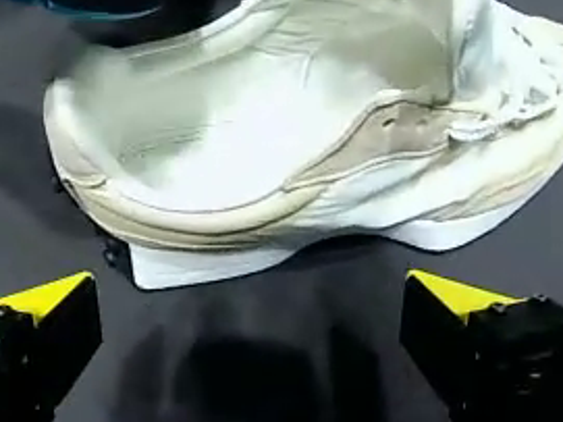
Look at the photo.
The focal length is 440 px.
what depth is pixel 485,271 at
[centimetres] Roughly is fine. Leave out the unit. 22
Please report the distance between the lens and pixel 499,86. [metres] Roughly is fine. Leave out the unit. 0.15
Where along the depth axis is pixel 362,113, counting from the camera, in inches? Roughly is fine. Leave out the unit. 5
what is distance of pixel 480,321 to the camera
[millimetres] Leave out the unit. 82
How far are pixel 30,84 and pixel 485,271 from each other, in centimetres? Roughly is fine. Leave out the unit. 32
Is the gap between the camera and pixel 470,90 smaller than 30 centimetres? Yes.
